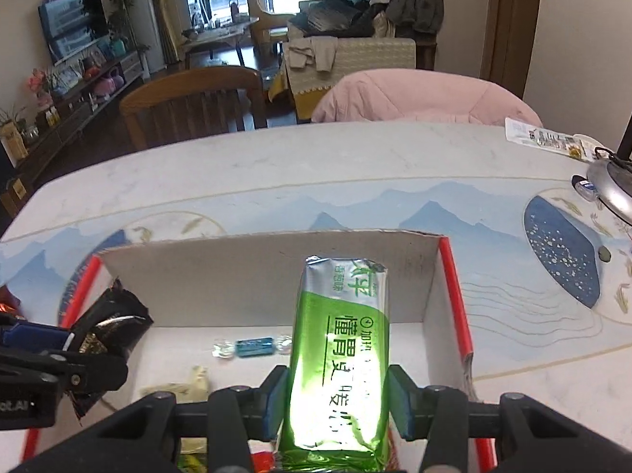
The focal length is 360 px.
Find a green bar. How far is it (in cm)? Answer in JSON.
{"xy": [339, 347], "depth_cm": 14.2}
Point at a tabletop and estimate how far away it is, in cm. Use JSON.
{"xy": [298, 165], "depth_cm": 48.8}
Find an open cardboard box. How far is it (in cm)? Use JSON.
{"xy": [270, 270], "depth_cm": 26.9}
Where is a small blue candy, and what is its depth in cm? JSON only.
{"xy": [253, 345], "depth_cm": 30.2}
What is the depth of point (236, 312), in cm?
30.7
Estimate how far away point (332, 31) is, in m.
1.67
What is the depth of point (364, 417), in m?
0.13
